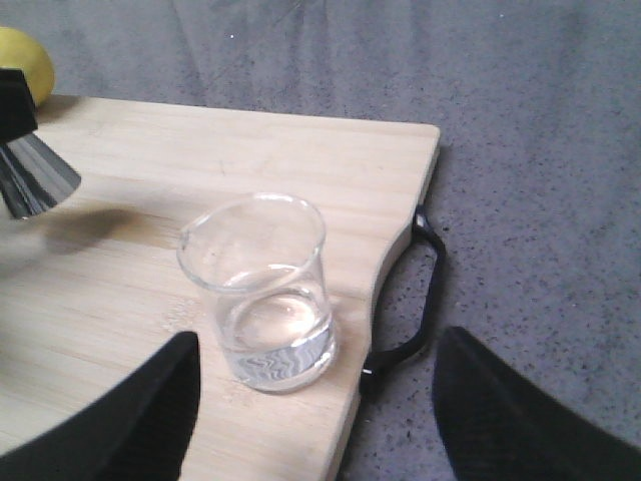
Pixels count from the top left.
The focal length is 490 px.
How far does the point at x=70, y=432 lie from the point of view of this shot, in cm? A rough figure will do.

Around 7 cm.

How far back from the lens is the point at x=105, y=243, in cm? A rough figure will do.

Around 26 cm.

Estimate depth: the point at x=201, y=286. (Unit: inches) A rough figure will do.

Around 6 in.

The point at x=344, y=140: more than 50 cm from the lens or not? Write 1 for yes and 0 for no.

0

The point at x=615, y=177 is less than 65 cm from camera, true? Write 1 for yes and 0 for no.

1

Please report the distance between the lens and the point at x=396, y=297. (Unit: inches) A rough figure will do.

Around 9 in.

